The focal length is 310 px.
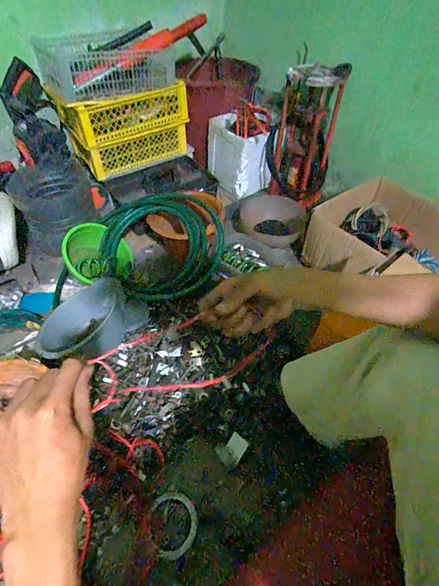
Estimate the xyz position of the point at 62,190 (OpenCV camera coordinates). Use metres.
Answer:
(-0.554, -0.363, 1.073)

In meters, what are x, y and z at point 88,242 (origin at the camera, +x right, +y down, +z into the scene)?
(-0.399, -0.156, 0.933)

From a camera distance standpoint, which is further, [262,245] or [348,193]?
[262,245]

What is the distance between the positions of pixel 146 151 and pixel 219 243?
19.34 inches

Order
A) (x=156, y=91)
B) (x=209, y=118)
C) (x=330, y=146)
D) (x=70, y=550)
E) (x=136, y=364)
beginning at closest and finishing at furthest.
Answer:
1. (x=70, y=550)
2. (x=136, y=364)
3. (x=330, y=146)
4. (x=156, y=91)
5. (x=209, y=118)

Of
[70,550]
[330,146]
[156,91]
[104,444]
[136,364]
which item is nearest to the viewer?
[70,550]

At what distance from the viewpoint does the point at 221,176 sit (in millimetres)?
1255

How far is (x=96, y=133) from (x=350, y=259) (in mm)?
912

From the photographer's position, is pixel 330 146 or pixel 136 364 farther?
pixel 330 146

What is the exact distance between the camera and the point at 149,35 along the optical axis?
963mm

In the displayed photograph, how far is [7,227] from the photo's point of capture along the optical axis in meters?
0.922

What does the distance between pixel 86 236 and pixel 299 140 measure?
0.757 m

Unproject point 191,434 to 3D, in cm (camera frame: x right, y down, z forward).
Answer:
(-6.4, 31.9, 71.9)

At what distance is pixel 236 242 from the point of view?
107.0 cm

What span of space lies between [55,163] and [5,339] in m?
0.609

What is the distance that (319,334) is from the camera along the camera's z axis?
79.2 centimetres

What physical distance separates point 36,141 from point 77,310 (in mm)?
600

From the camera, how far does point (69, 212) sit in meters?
1.081

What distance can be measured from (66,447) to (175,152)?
1.214 metres

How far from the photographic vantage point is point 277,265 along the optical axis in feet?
3.516

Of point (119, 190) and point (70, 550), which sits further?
point (119, 190)

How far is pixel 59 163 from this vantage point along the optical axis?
41.56 inches

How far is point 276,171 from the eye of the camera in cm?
119.6
